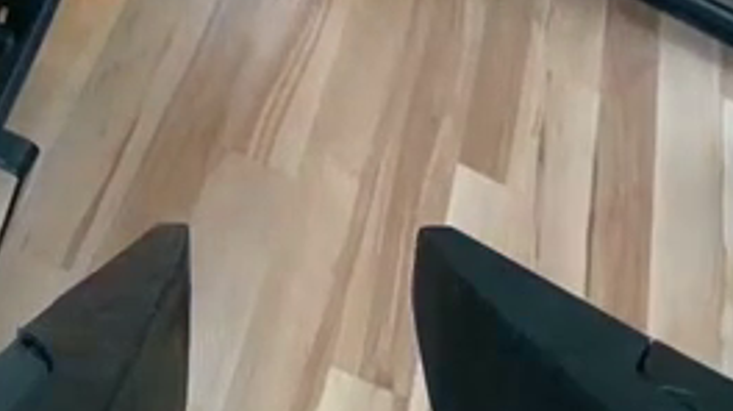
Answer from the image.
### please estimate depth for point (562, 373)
Around 2.9 inches.

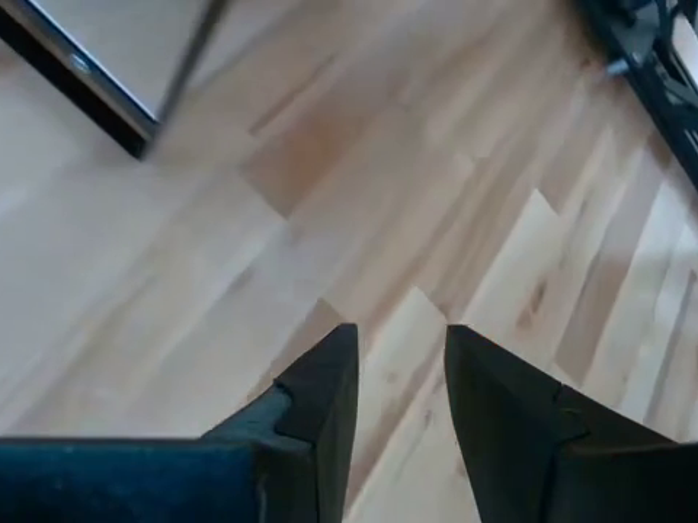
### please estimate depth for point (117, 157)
Around 9.0 inches.

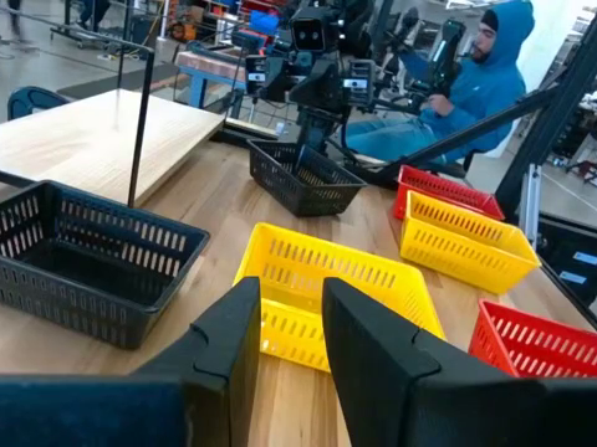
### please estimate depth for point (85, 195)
Around 12.9 inches.

